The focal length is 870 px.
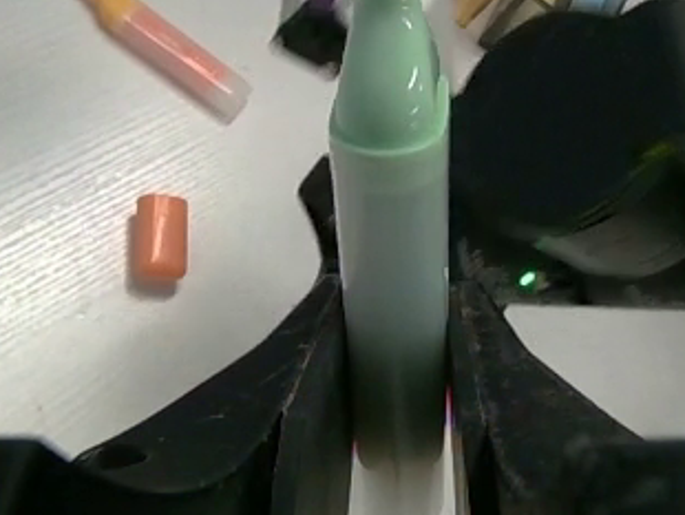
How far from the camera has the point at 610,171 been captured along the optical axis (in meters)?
0.185

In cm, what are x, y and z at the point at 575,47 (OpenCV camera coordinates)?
(5.5, -5.0, 19.8)

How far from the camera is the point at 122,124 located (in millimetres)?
444

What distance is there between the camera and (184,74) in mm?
462

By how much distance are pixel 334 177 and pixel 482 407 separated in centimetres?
3.4

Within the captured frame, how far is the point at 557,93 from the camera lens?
0.651ft

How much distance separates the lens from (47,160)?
42.1 centimetres

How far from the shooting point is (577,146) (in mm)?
192

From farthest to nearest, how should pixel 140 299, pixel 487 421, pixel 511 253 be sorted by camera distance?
pixel 140 299
pixel 511 253
pixel 487 421

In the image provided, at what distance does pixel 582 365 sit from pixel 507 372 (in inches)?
17.06

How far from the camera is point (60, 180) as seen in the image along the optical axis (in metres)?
0.420

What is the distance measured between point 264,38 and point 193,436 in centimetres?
44.3

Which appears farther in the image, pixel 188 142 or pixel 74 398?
pixel 188 142

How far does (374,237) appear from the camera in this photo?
0.350ft

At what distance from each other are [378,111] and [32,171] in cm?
35.3

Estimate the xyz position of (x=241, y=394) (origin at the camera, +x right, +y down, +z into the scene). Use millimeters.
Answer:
(-11, 15, 96)

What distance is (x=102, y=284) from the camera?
410 millimetres

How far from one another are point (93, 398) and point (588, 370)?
11.09 inches

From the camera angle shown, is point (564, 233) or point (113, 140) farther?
point (113, 140)

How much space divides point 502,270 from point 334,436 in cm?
20.3

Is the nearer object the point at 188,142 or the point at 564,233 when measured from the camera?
the point at 564,233

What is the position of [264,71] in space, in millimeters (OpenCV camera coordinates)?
(-44, -106, 493)

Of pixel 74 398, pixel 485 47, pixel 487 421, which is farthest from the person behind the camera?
pixel 485 47
